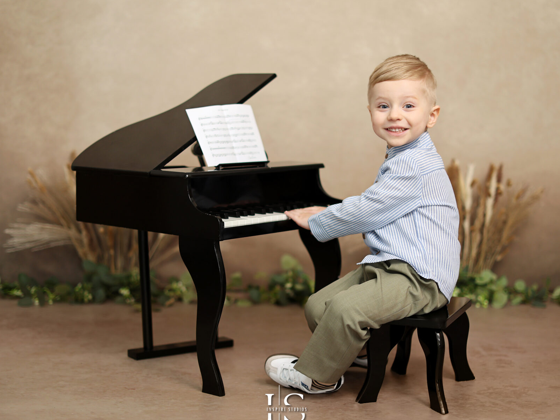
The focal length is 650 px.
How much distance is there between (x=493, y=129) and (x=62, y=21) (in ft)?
10.4

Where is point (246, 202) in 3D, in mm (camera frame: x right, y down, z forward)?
(-151, -32, 2992)

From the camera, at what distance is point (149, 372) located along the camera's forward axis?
9.92 feet

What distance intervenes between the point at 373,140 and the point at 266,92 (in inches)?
33.2

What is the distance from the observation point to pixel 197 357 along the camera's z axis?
9.52ft

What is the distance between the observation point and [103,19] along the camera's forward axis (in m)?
4.67

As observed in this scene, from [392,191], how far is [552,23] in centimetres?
291

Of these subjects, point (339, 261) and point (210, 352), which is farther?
point (339, 261)

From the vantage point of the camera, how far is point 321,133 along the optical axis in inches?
186

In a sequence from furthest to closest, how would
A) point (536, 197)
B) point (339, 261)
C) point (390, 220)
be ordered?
point (536, 197) → point (339, 261) → point (390, 220)

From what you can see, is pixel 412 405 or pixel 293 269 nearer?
pixel 412 405

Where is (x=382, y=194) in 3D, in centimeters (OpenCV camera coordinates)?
(38, -6, 245)

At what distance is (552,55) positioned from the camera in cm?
462

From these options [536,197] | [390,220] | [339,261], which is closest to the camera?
[390,220]

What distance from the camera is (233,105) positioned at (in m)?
2.97

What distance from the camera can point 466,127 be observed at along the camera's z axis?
4.67 metres

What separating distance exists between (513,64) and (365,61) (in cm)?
105

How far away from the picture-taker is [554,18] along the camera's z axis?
15.1 ft

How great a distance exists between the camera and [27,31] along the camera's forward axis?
4670 mm

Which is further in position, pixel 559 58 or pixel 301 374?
pixel 559 58

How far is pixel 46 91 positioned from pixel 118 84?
52 cm

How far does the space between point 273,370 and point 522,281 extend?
8.12ft

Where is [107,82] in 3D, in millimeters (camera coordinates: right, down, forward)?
(-1238, -915, 4707)
